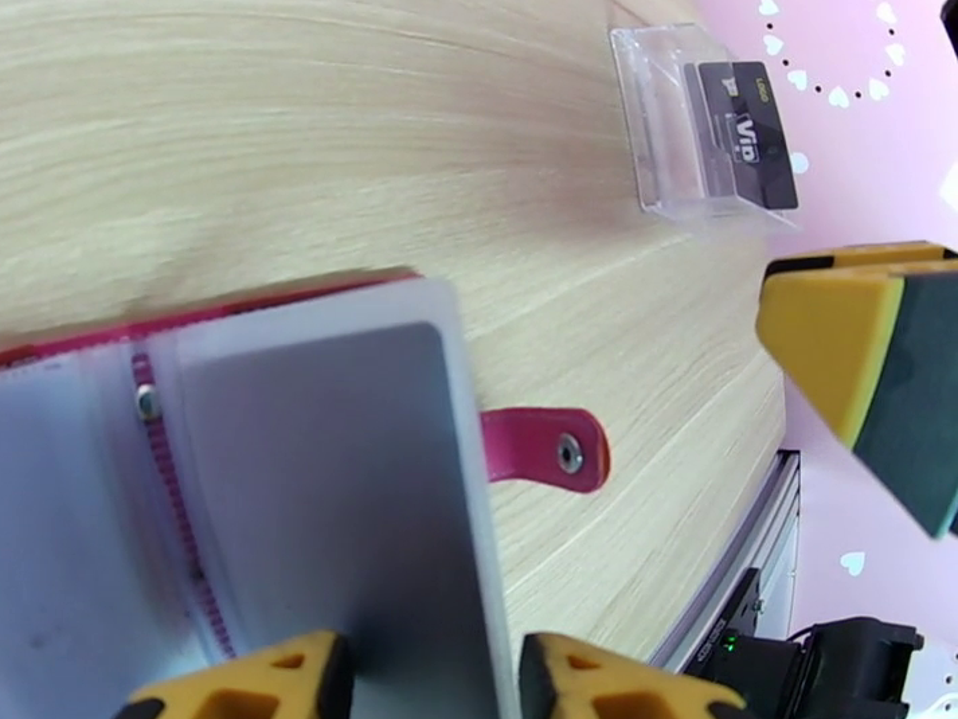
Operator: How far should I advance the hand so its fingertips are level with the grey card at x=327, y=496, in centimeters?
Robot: About 0.8 centimeters.
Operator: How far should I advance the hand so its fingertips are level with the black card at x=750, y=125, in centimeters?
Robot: About 22.1 centimeters.
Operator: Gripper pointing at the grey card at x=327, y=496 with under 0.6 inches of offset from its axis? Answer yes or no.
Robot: No.
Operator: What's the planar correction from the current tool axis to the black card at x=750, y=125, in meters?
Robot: Right: 0.176 meters / up: 0.093 meters.
